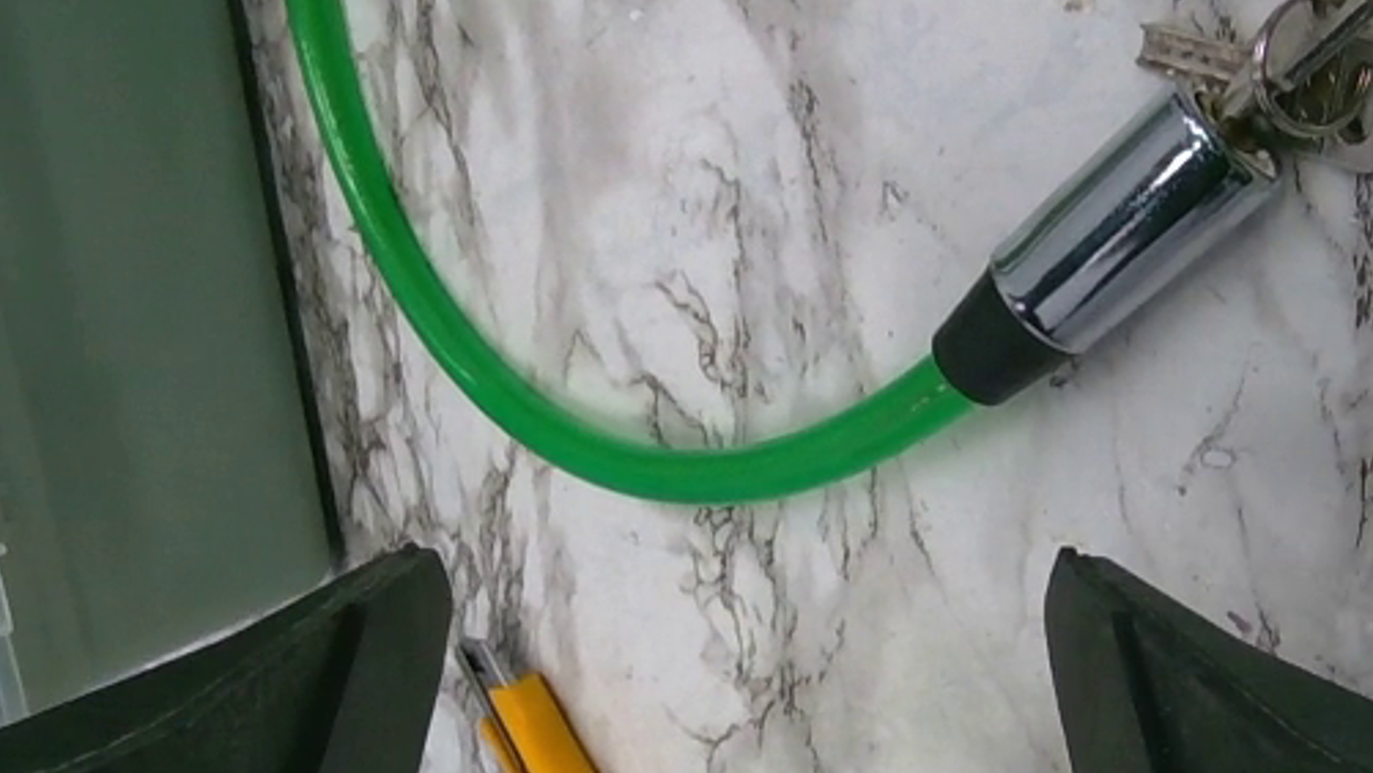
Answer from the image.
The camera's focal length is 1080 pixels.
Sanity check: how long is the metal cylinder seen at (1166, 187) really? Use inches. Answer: 1.5 inches
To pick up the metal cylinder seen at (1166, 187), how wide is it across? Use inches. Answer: 0.8 inches
